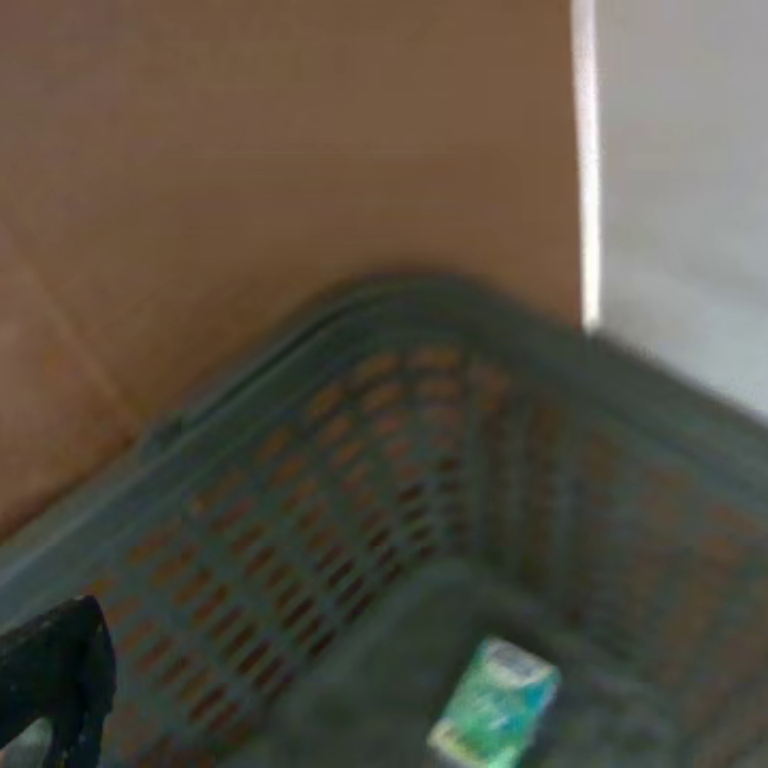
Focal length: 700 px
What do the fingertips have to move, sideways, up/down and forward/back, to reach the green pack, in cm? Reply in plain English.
3.4 cm right, 29.9 cm down and 24.7 cm forward from the fingertips.

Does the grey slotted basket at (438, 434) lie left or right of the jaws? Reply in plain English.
Left, no doubt.

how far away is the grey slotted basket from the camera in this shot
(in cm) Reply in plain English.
I'd estimate 45.4 cm.

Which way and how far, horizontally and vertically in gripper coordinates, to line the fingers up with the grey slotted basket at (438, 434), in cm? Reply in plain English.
To line the gripper up with the grey slotted basket at (438, 434) in its own frame, it should move 1.2 cm left and 15.6 cm down.

